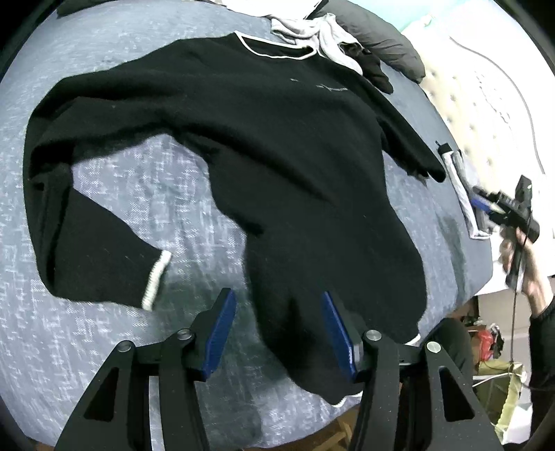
The depth of pixel x=408, y=186 is 39.5 cm.
Pixel x=250, y=133 and pixel x=192, y=109 differ in depth, and the closer of them is pixel x=192, y=109.
The vector from pixel x=335, y=315 to pixel x=382, y=253 has a length of 18.9 cm.
In this image, the depth of pixel x=382, y=253 is roughly 24.7 cm.
Pixel x=335, y=315 is at a depth of 9.0 cm.
Comparing how far pixel x=193, y=201 and pixel x=369, y=250 are from the camera, the farther is pixel x=369, y=250.
